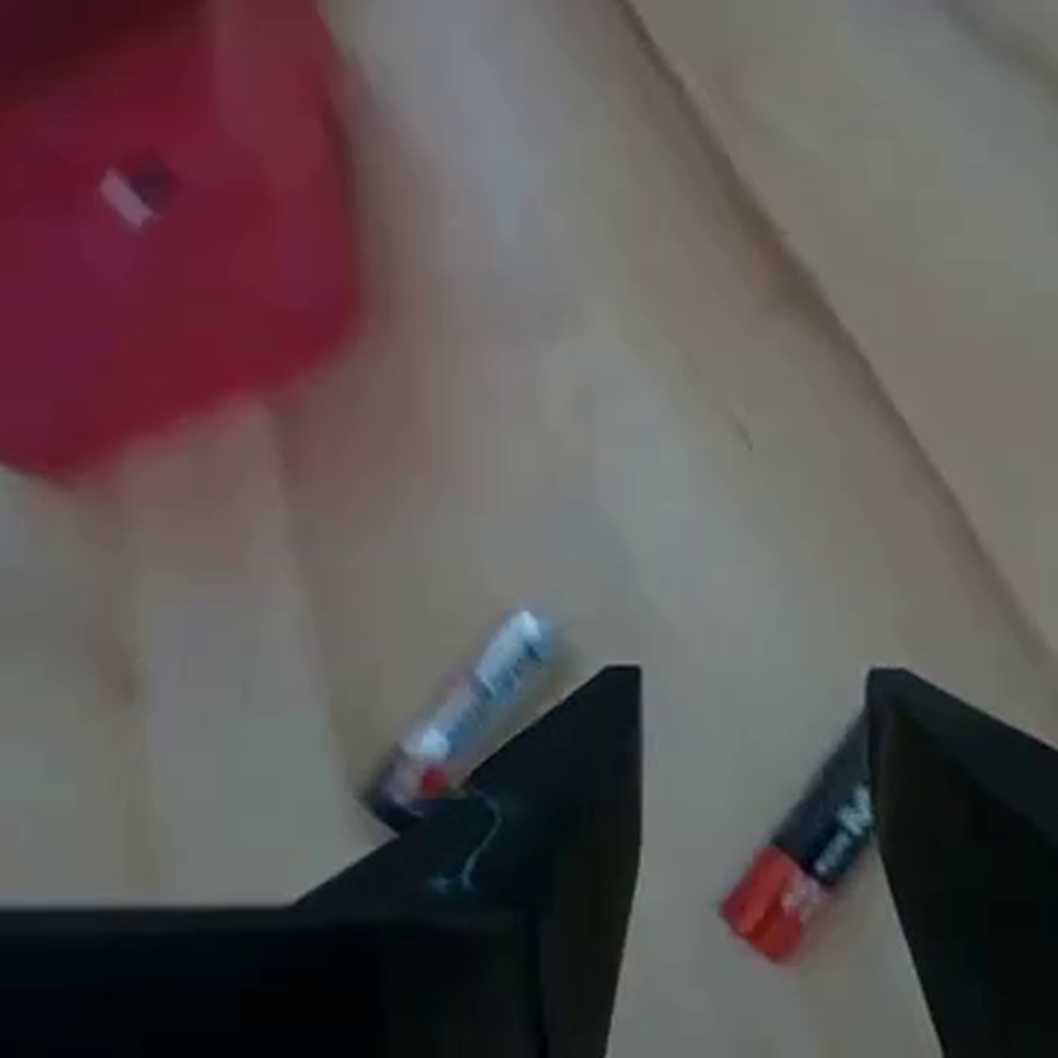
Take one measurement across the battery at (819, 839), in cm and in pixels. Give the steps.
Actual span ≈ 1.3 cm
Edge pixels: (788, 817), (853, 864)
Span in the image = √((853 − 788)² + (864 − 817)²) = 80 px
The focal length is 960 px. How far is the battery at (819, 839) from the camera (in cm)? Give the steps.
Depth = focal length × actual span / span in the image = 960 × 1.3 / 80 = 15.6 cm
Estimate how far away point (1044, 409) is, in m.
0.194
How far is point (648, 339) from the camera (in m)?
0.230
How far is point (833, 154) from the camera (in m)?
0.238
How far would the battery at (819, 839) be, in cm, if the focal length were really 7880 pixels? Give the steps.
Depth = focal length × actual span / span in the image = 7880 × 1.3 / 80 = 128.1 cm
